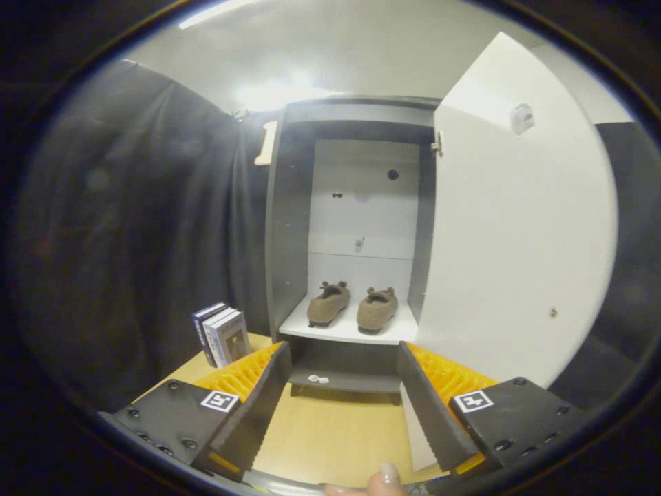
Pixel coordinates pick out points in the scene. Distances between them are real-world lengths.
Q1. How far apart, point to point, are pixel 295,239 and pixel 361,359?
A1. about 489 mm

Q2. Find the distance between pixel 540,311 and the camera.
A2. about 117 mm

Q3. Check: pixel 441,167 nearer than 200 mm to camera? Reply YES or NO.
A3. NO

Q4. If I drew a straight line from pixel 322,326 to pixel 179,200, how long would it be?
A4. about 840 mm

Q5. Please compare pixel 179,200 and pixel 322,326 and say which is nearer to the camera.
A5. pixel 322,326

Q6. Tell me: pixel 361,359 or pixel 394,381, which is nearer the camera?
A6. pixel 394,381

